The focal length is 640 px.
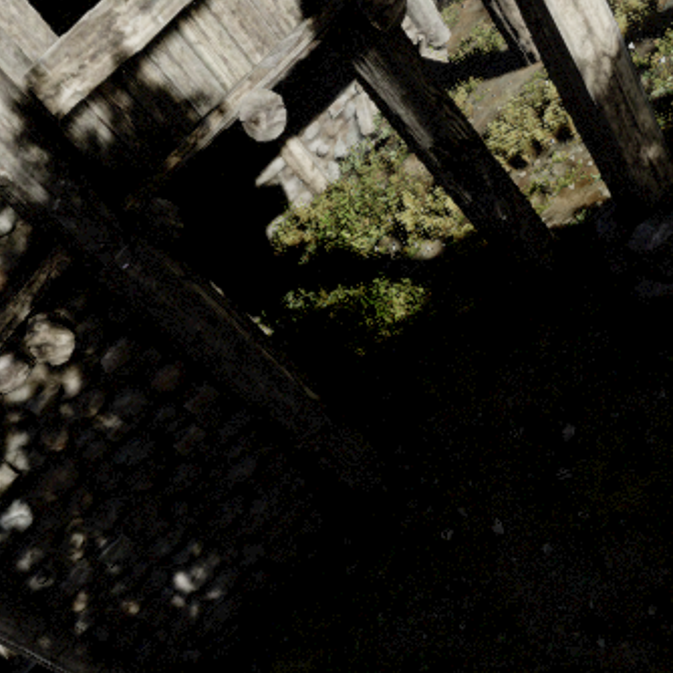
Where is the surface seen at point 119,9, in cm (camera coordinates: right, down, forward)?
(-131, -194, 375)

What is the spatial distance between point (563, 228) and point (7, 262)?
4.66m

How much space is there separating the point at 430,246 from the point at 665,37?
2.86m

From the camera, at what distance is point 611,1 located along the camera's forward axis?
7.27 metres

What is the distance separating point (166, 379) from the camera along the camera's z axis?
4.45 metres

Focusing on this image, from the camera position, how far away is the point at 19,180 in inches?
144

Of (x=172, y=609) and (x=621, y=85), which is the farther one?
(x=172, y=609)

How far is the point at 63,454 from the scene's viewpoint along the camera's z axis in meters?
4.39

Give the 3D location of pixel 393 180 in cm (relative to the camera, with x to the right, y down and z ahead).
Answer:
(65, -193, 830)

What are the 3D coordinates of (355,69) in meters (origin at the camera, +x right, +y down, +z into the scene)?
(0.09, -1.85, 4.60)

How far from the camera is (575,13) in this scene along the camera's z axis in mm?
3664

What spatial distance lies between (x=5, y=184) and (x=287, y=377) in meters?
2.32

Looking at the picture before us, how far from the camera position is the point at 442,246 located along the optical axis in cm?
706

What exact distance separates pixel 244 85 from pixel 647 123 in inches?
95.5

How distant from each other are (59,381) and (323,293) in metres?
4.08

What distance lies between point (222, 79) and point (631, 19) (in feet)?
15.6

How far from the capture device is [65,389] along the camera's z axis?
167 inches

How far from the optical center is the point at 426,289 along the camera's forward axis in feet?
21.8

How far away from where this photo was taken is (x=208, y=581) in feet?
17.0
